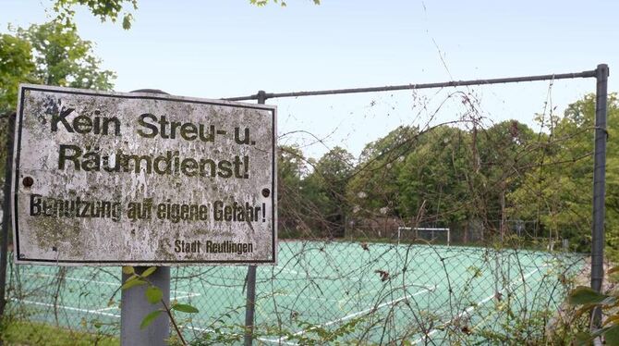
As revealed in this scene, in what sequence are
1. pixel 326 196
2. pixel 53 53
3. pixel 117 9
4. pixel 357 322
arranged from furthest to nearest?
pixel 53 53
pixel 117 9
pixel 326 196
pixel 357 322

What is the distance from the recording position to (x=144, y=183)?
2.14m

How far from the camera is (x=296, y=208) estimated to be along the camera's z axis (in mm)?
4500

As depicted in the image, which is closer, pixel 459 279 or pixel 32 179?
pixel 32 179

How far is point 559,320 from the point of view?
3.37m

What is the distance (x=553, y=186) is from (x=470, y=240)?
24.6 inches

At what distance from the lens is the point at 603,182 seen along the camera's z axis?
3430mm

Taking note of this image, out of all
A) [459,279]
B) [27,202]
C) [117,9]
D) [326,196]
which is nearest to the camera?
[27,202]

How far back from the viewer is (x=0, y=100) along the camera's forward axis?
929 cm

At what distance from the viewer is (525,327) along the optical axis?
11.6 ft

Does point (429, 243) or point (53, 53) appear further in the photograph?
point (53, 53)

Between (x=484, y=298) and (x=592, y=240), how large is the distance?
12714mm

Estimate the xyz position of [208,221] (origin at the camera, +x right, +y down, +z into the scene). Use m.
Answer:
(-0.37, 0.18, 2.21)

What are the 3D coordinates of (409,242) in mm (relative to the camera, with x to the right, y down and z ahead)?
(639, 445, 3848)

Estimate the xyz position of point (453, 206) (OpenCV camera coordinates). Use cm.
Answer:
(96, 22, 402)

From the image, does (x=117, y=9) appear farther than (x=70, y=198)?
Yes

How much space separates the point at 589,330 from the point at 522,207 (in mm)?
993

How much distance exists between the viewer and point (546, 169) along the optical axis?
3.83 m

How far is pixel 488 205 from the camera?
3887mm

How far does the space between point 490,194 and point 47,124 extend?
2754 mm

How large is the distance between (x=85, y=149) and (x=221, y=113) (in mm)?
508

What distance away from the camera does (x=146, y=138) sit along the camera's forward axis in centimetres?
218

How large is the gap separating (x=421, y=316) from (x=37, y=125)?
245 centimetres
